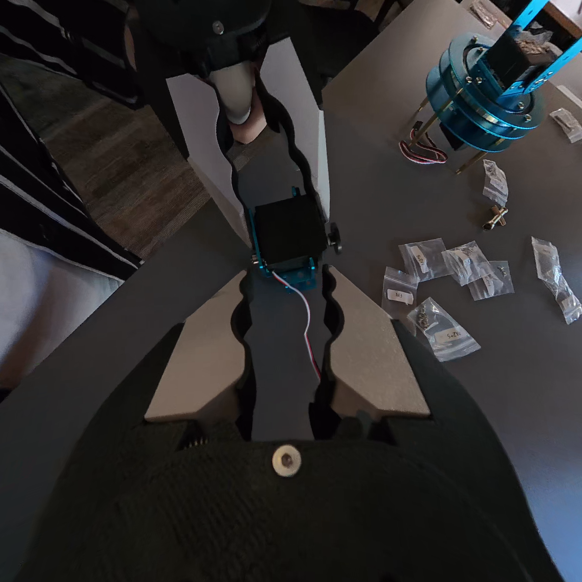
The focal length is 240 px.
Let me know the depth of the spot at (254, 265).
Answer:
Close to 206 mm.
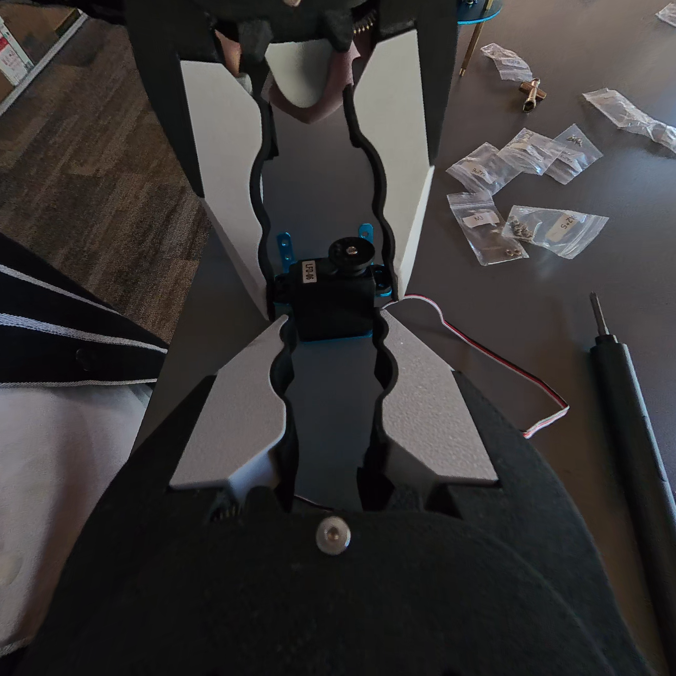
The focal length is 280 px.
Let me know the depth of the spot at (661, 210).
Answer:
Close to 233 mm.
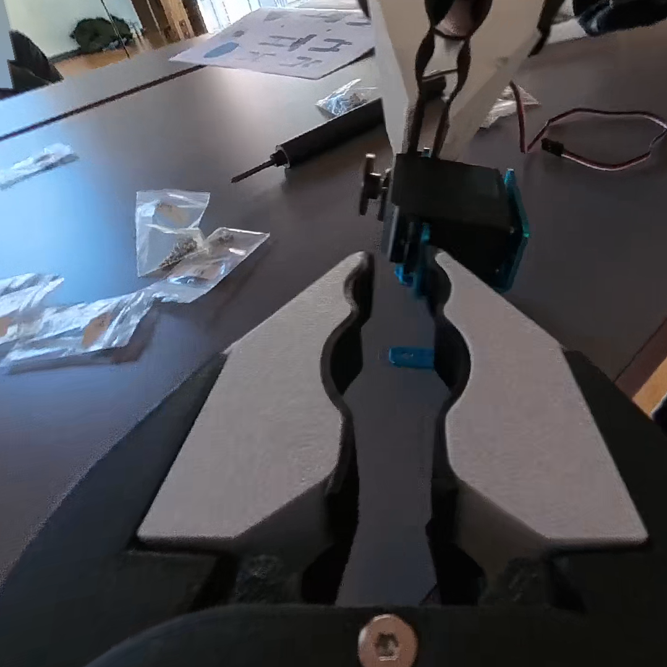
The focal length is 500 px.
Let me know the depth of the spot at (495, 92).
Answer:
Close to 166 mm.
